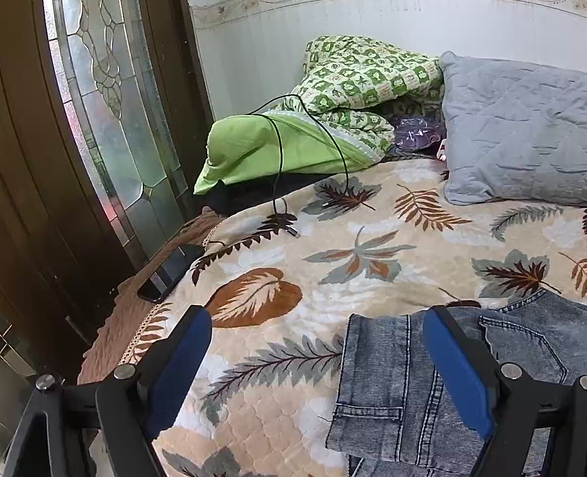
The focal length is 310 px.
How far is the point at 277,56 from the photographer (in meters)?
0.978

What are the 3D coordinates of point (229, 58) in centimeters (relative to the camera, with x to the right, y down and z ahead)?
(-26.6, -71.1, 104.0)

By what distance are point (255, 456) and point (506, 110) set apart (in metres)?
0.763

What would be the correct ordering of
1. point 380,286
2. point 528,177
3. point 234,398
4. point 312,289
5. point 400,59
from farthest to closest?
point 400,59 → point 528,177 → point 312,289 → point 380,286 → point 234,398

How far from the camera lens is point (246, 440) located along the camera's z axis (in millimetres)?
273

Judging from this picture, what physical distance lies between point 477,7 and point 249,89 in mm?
902

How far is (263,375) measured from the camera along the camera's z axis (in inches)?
13.03

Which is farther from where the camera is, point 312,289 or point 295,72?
point 295,72

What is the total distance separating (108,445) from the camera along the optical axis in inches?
1.84

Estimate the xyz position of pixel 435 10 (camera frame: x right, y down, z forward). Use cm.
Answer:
(43.5, -72.2, 68.0)

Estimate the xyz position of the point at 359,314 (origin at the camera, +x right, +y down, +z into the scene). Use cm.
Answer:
(8.4, 9.7, 37.5)

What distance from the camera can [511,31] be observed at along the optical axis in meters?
0.606

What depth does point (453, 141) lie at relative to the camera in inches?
22.43

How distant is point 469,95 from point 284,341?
0.640 meters

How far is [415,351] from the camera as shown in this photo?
0.274 meters

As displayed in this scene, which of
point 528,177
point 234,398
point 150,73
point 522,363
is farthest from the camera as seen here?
point 150,73

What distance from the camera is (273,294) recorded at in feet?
1.407

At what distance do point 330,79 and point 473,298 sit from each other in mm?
545

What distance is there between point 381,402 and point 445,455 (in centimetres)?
8.5

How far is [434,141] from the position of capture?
71.0cm

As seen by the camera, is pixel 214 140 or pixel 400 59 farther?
pixel 400 59

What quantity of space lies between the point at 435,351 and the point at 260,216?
1.618 feet

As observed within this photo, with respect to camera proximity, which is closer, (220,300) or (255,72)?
(220,300)
